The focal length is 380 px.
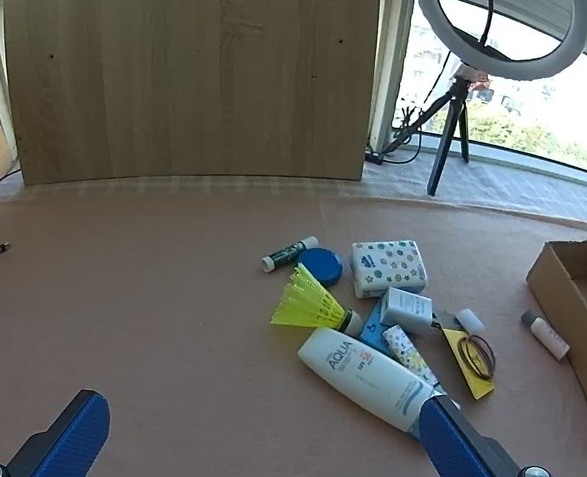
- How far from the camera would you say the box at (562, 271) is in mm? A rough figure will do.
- approx. 354 mm
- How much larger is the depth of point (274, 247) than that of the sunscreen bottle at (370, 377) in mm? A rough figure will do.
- approx. 149 mm
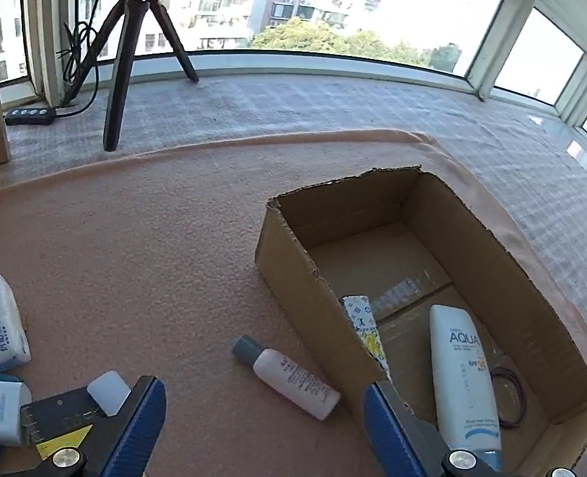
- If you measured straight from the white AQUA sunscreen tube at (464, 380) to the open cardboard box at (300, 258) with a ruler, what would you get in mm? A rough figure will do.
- approx. 135 mm
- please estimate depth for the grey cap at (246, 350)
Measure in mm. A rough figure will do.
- approx. 219 mm
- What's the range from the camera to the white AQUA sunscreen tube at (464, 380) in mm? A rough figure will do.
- approx. 215 mm
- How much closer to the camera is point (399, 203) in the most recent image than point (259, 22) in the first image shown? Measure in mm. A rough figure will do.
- 103 mm
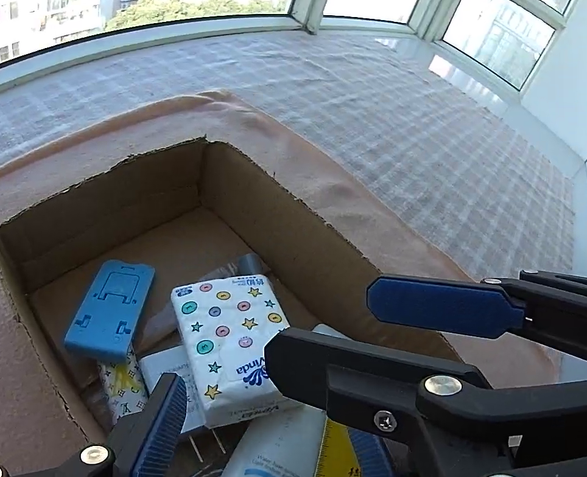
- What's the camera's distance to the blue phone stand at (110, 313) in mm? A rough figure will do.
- approx. 188 mm
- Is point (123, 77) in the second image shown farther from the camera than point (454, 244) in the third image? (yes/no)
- no
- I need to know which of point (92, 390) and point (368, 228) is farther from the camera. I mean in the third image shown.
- point (368, 228)
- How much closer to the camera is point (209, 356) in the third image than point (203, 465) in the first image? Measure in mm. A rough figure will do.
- 75 mm
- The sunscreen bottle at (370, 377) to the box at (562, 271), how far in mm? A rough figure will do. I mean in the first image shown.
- approx. 274 mm
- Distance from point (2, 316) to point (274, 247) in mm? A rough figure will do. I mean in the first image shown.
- approx. 324 mm
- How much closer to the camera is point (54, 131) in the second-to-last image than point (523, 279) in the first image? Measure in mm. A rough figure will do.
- 81 mm
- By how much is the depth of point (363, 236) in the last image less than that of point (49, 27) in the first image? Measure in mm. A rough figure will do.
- 67 mm
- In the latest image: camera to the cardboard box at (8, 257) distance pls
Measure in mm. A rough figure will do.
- approx. 167 mm
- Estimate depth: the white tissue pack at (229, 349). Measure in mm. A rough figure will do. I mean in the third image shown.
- approx. 165 mm
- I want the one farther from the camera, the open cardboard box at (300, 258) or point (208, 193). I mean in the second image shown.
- point (208, 193)
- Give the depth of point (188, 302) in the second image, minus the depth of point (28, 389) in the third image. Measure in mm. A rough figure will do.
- 82 mm
